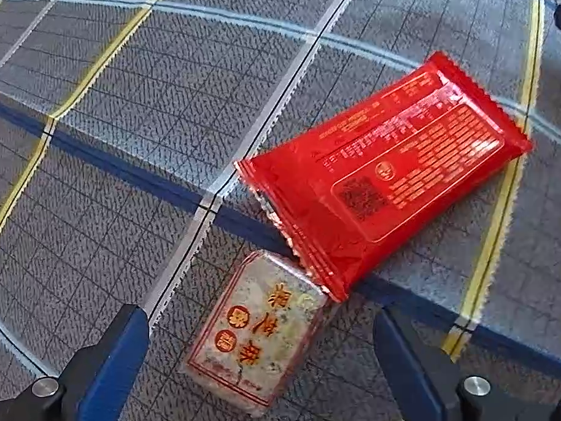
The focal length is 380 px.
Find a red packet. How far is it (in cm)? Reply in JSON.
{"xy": [357, 183], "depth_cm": 12.6}
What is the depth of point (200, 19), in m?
0.192
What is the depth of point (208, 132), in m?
0.166
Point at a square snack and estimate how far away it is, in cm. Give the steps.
Pixel: (258, 330)
Endpoints: (215, 305), (301, 356)
Size in the image = sqrt((301 - 215)^2 + (356 - 305)^2) = 100 px
Real size ≈ 3.2 cm
Distance from the camera = focal length * real size / size in the image = 380 * 3.2 / 100 = 12.2 cm
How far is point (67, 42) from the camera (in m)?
0.210
